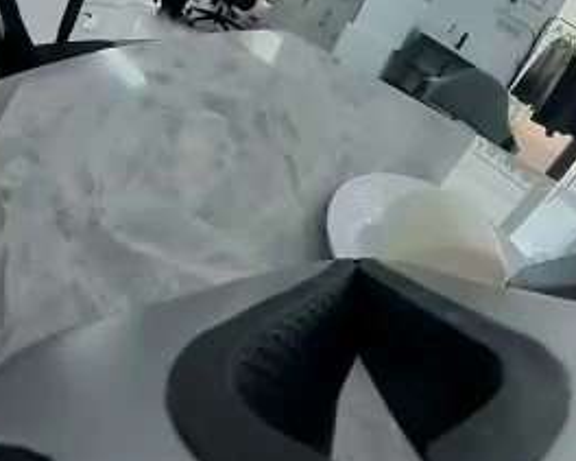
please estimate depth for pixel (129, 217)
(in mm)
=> I'd say 153 millimeters.
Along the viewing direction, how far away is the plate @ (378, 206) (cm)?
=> 24 centimeters.
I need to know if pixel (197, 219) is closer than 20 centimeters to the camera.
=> yep
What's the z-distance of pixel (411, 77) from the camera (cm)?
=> It's 273 centimeters away.
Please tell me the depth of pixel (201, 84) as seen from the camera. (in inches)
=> The depth is 10 inches.
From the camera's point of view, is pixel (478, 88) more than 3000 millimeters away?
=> nope
